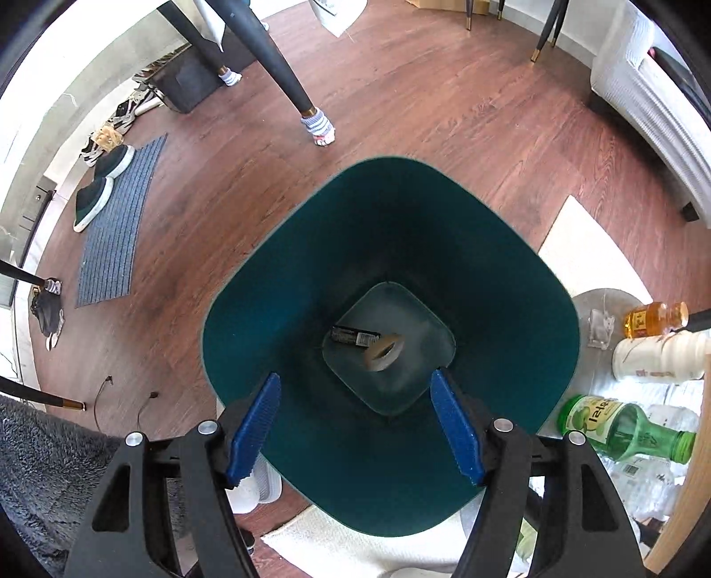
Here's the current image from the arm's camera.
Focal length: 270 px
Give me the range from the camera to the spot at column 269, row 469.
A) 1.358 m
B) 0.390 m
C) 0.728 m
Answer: B)
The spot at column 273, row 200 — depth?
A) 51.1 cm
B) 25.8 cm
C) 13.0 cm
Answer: A)
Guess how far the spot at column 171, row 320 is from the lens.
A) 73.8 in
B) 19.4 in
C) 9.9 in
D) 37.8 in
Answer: B)
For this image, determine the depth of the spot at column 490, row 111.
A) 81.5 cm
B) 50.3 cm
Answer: B)
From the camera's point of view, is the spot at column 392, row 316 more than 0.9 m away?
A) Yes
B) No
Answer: B)
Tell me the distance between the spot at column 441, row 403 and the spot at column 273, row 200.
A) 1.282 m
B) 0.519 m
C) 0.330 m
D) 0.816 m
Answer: B)
